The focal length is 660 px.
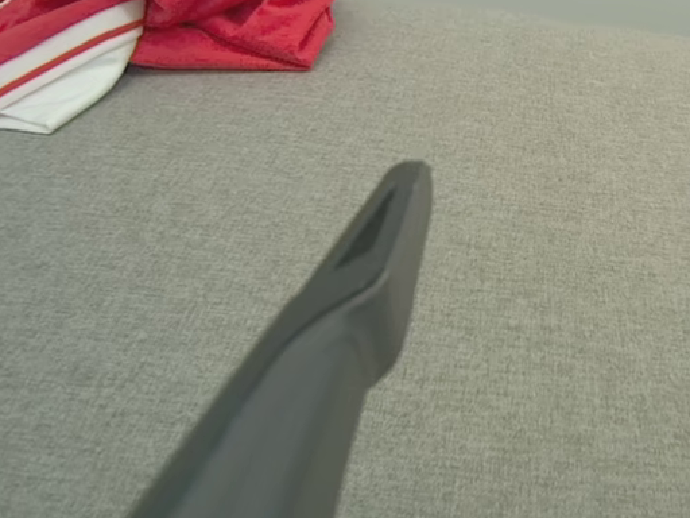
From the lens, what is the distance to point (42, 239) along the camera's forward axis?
271 mm

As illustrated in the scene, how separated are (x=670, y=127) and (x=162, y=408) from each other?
0.25m

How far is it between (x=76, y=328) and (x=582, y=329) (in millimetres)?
164

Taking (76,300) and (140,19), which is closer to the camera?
(76,300)

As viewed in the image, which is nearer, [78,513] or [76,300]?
[78,513]

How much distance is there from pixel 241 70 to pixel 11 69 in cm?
9.4

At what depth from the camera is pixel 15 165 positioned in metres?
0.30

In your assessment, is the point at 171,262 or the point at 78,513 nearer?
the point at 78,513

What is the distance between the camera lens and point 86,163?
0.982 feet

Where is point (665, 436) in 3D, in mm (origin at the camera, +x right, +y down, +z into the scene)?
(98, 57, 198)

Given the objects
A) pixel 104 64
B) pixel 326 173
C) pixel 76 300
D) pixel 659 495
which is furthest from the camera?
pixel 104 64

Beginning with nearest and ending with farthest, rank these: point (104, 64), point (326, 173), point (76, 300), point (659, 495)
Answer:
point (659, 495) < point (76, 300) < point (326, 173) < point (104, 64)

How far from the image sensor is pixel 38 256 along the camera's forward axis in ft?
0.87

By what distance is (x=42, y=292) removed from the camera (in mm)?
254

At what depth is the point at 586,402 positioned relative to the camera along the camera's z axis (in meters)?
0.21

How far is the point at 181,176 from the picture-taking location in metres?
0.29

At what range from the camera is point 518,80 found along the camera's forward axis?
33.9 cm

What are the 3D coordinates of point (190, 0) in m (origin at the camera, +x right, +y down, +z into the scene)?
(-0.072, -0.122, 0.327)

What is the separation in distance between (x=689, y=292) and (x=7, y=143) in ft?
0.93

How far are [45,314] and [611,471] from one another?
18.5 centimetres

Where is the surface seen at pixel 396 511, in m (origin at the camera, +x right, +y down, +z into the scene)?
(0.015, 0.068, 0.194)

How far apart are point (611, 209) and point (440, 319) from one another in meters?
0.09

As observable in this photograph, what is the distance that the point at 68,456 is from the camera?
21.5 centimetres
